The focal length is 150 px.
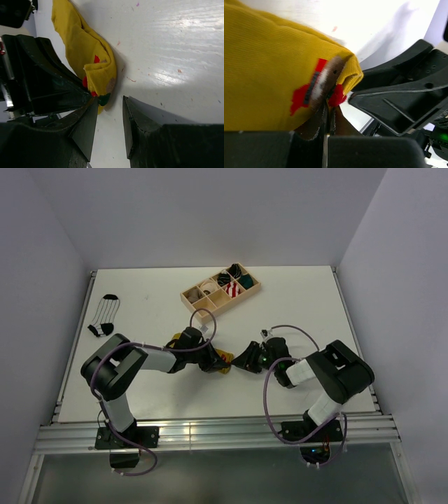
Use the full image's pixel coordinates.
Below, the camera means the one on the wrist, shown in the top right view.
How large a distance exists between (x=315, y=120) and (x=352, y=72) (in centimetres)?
5.2

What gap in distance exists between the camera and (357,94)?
14.5 centimetres

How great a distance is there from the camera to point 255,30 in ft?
0.246

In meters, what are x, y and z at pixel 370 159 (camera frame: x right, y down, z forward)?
(0.007, 0.015, 0.030)

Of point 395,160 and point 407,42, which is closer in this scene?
point 395,160

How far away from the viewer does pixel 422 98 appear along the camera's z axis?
163mm

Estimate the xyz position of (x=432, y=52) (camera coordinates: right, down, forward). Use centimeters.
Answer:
(12.0, -3.9, 18.6)

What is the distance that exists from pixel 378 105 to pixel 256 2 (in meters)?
0.132

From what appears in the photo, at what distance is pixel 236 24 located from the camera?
69 mm

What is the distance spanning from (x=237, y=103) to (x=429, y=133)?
0.429 meters

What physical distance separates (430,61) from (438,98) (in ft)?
0.169

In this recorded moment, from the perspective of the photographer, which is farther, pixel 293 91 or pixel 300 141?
pixel 293 91

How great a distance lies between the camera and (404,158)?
30 mm

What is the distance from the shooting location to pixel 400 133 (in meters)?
0.173

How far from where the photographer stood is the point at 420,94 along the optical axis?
160 millimetres

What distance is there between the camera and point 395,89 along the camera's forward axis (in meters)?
0.149

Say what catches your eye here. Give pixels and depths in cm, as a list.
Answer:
- yellow sock (261,71): 8.7 cm

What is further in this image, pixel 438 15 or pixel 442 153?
pixel 438 15
